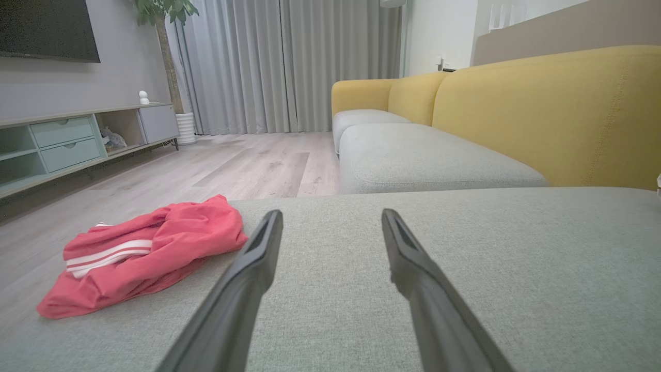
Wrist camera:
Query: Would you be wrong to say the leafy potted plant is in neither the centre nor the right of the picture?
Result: no
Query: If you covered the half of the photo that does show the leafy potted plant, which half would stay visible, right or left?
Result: right
